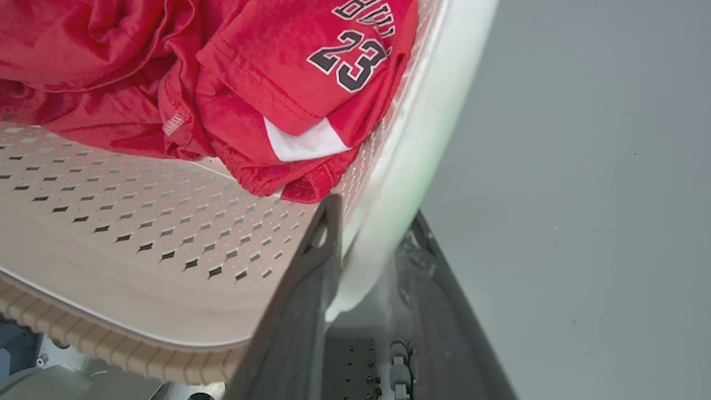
closer one? the spot at (179, 185) / the perforated basket wall at pixel (90, 215)
Format: JSON

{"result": "perforated basket wall at pixel (90, 215)"}

I want the one farther from the camera, the spot at (163, 48) or the spot at (547, 217). Format: JSON

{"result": "spot at (547, 217)"}

Which of the spot at (36, 105) and the spot at (510, 304) is at the front, depth-wise? Format: JSON

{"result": "spot at (36, 105)"}

distance from camera to the spot at (1, 179)? (Unit: inches) Format: JSON

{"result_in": 6.9}

